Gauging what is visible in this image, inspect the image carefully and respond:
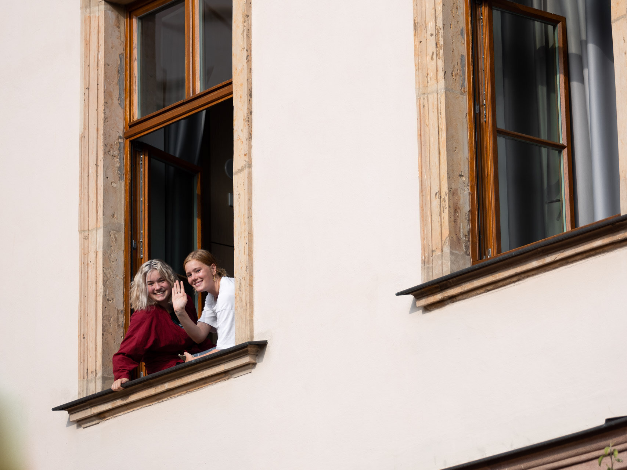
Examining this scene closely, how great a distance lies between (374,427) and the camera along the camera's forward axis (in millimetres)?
11622

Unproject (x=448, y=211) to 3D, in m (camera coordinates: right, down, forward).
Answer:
(0.63, -0.11, 11.54)

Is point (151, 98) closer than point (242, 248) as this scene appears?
No

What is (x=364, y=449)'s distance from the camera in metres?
11.7

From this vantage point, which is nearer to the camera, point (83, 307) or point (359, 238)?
point (359, 238)

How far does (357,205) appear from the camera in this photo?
12481 millimetres

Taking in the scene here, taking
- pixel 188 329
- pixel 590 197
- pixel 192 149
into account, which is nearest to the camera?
pixel 590 197

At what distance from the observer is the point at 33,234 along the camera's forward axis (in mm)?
16068

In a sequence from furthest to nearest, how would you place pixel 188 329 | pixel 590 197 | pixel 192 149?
pixel 192 149, pixel 188 329, pixel 590 197

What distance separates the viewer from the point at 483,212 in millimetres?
11846

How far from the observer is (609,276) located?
10.1 meters

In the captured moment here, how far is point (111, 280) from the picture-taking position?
15.2 metres

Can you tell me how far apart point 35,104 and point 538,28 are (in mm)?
5014

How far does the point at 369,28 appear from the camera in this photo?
12828mm

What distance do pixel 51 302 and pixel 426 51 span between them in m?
4.34

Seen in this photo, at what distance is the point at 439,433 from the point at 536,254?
1.00 m

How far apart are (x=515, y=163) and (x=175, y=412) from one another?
265cm

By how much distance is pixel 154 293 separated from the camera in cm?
1473

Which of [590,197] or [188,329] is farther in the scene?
[188,329]

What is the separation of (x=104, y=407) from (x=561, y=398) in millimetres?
4766

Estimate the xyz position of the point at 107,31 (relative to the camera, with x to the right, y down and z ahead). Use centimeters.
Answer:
(-133, -132, 1598)

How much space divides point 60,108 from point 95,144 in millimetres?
669

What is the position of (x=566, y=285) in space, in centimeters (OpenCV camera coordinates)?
(106, 21, 1035)
